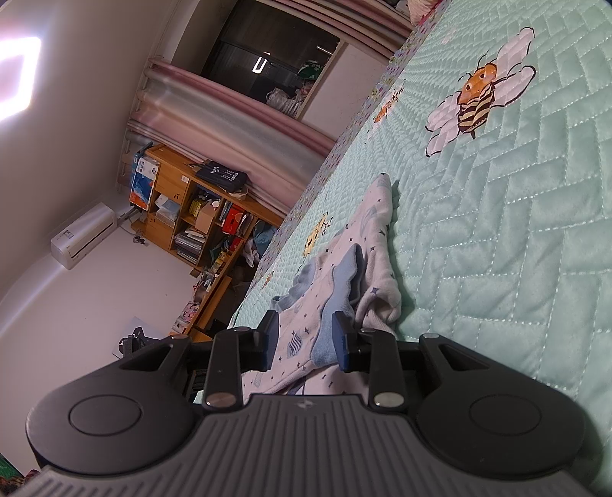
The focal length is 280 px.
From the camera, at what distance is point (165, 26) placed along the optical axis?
188.5 centimetres

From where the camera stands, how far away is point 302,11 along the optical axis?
169.0 cm

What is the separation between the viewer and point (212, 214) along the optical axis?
249.8 centimetres

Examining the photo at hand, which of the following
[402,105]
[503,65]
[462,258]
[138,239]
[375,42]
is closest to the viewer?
[462,258]

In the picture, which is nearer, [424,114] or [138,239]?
[424,114]

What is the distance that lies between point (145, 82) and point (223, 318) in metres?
2.45

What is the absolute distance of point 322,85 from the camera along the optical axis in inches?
84.61

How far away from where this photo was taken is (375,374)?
2.60 inches

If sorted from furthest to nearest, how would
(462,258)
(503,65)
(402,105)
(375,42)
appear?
(375,42) > (402,105) > (503,65) > (462,258)

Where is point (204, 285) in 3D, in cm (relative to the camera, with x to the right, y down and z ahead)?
(-95.0, 32.7, 250.9)

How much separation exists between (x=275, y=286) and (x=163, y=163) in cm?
224.7

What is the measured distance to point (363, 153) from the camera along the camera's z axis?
49.0cm

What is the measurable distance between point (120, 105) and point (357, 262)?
10.053ft

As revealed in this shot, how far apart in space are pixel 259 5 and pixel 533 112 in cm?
348.1

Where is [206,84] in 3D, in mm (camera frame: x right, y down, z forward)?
(-899, -1475, 2132)

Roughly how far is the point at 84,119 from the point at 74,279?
1443mm

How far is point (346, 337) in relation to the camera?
9.3cm

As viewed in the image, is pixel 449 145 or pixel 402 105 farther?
pixel 402 105

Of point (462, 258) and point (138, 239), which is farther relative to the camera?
point (138, 239)

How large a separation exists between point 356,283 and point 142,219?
3153 mm

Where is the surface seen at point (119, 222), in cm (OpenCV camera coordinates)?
(-208.5, -30.2, 266.3)

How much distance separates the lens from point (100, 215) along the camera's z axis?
2412mm

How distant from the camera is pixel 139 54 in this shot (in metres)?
1.85
